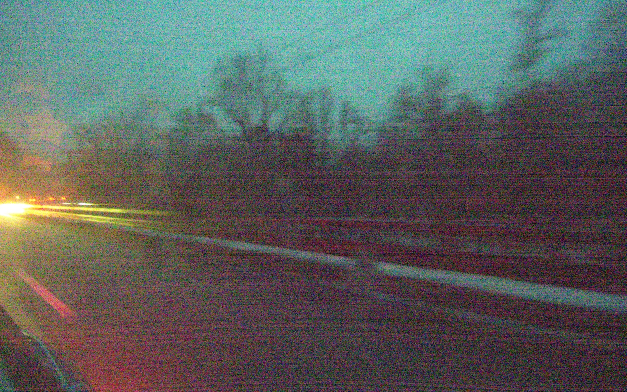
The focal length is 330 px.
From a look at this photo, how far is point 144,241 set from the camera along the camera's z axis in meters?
11.5

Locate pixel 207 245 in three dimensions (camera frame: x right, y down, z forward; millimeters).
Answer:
(-3420, 1644, 10988)

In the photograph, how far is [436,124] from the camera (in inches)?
1291

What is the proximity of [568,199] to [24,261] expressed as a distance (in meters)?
36.2

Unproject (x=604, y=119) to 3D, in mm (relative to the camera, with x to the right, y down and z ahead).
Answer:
(25489, -6334, 28025)

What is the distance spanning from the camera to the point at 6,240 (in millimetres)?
12745

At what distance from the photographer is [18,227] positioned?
18.5 m

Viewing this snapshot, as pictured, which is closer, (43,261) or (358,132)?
(43,261)

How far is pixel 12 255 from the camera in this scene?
364 inches

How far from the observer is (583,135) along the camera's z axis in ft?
96.5

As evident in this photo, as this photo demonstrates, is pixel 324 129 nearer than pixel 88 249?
No

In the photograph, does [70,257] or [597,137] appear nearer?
[70,257]

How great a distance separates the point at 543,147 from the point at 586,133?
7777mm

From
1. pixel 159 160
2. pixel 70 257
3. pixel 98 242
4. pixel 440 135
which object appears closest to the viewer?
pixel 70 257

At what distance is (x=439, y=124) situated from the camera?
34333mm

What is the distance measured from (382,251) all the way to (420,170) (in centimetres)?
1203

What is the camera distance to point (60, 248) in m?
10.6

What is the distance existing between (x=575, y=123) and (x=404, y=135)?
16351 millimetres

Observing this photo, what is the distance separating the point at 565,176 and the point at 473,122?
2135 cm

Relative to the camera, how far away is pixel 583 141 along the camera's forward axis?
29.0 m

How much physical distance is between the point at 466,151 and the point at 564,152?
1452cm

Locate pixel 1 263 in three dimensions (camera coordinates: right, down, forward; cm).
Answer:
(-767, 166, 815)

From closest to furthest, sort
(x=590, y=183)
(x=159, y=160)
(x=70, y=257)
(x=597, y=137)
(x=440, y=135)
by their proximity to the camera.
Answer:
(x=70, y=257), (x=590, y=183), (x=597, y=137), (x=440, y=135), (x=159, y=160)
